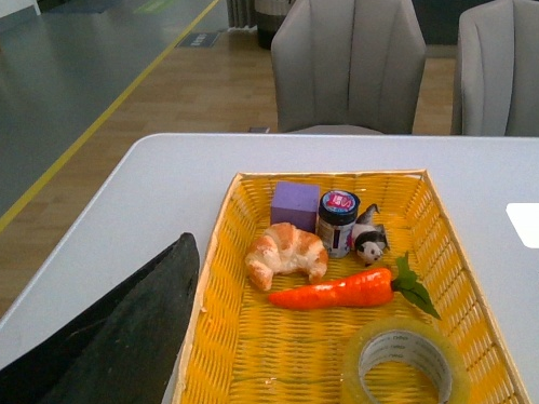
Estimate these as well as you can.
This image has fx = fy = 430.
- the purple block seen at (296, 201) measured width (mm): 57
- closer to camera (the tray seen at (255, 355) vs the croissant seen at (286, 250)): tray
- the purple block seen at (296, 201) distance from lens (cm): 54
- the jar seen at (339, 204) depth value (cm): 51
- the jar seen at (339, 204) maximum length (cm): 8
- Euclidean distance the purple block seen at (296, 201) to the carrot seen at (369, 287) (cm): 14
